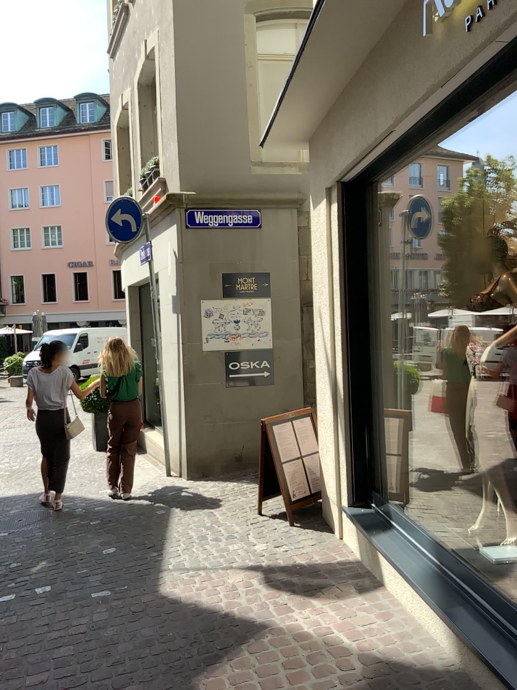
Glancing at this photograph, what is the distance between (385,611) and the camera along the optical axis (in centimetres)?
292

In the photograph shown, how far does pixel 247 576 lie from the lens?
3.52 m

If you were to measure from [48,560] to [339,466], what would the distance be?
2181 millimetres

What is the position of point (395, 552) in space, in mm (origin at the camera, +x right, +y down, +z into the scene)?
(757, 1164, 3197)

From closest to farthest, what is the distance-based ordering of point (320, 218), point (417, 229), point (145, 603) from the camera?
point (145, 603), point (417, 229), point (320, 218)

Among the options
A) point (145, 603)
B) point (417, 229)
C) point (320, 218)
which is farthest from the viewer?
point (320, 218)

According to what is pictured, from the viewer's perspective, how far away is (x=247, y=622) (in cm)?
294

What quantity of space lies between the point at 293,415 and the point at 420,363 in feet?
4.28

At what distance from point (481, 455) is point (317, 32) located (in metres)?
2.43

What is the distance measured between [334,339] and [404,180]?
118 cm

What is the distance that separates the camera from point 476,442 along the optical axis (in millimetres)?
3320

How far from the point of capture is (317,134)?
4.44 meters

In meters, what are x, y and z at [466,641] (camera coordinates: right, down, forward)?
(0.86, 1.24, 2.39)

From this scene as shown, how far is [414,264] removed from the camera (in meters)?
3.91

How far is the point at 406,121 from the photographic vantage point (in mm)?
2723

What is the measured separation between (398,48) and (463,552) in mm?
2426

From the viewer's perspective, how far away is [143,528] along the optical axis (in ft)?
15.2

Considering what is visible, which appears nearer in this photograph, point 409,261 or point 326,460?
point 409,261

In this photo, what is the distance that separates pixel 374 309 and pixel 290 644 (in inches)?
85.3

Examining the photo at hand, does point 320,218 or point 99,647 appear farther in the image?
point 320,218

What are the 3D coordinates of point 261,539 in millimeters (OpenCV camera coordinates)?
(12, 1427, 4191)

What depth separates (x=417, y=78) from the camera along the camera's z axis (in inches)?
97.4
